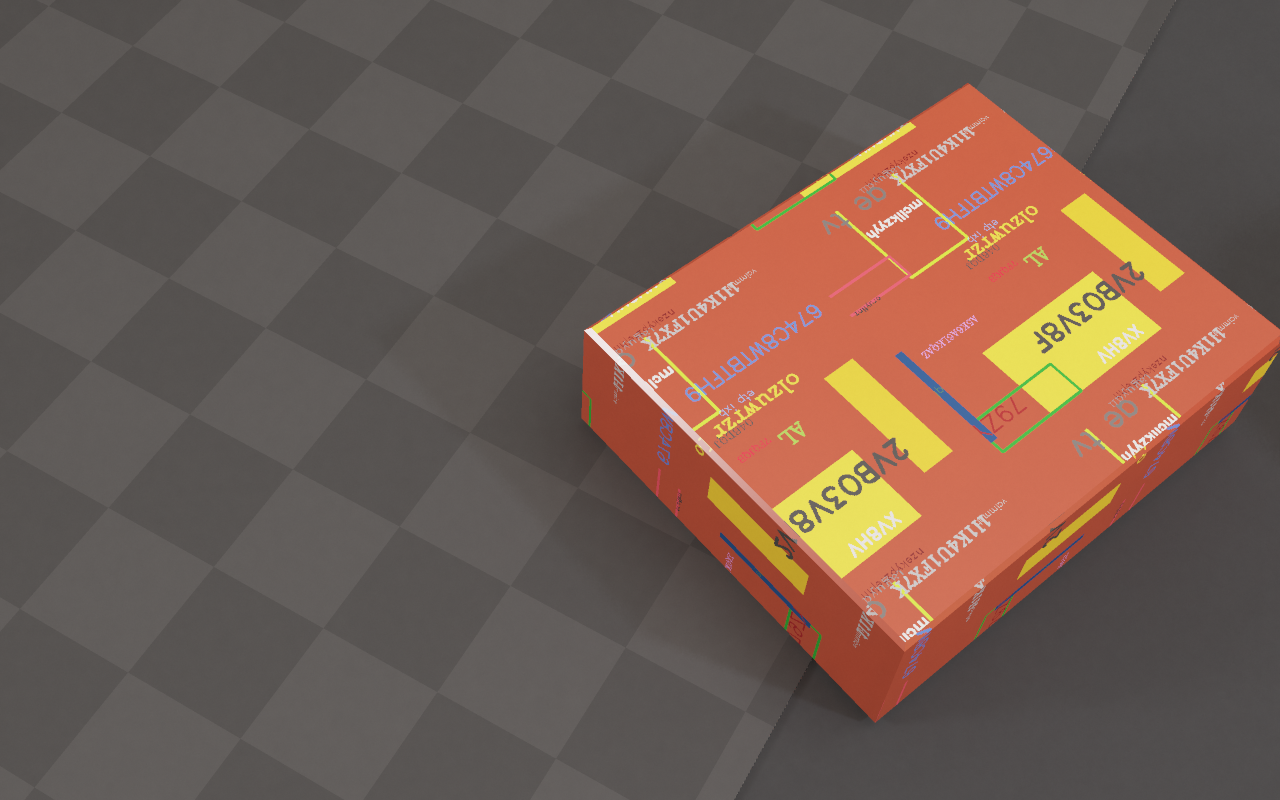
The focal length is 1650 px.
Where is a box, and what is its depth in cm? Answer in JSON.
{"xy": [920, 388], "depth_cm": 25.8}
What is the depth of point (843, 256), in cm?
27.2
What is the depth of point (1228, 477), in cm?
28.5
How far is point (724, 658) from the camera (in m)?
0.26
